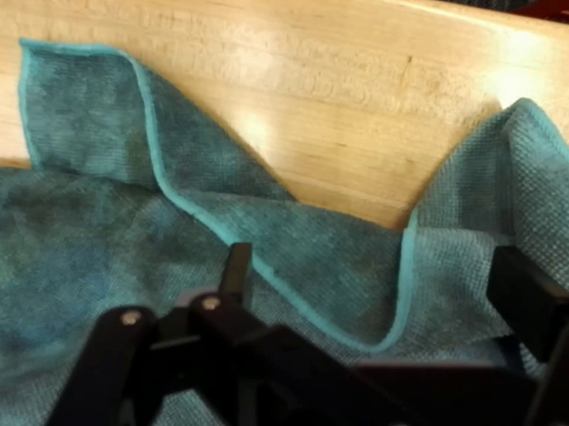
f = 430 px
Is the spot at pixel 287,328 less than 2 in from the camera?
no

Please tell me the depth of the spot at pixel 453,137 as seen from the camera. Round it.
Its depth is about 20 cm.

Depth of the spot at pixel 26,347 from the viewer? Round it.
Around 23 cm.

